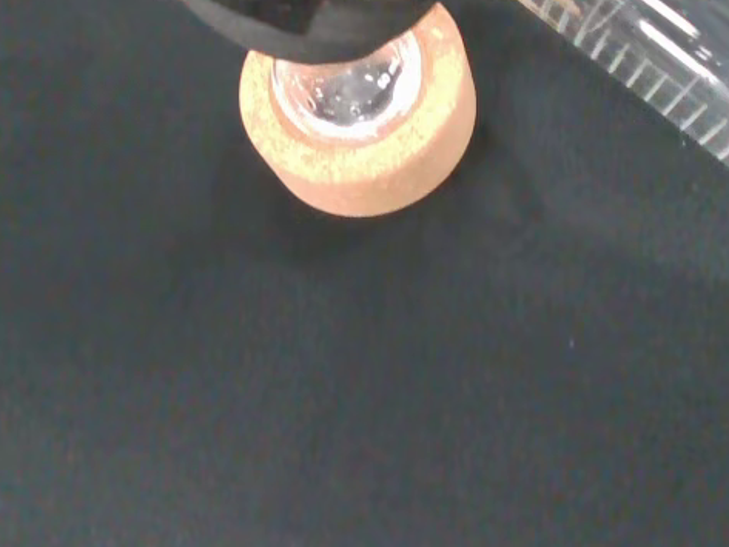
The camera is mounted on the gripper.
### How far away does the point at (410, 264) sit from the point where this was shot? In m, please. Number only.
0.323

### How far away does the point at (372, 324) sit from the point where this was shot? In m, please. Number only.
0.320

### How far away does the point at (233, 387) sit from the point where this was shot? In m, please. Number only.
0.325

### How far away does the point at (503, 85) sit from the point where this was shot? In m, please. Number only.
0.335

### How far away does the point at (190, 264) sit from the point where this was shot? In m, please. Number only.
0.344

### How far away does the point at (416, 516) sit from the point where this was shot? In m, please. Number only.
0.297

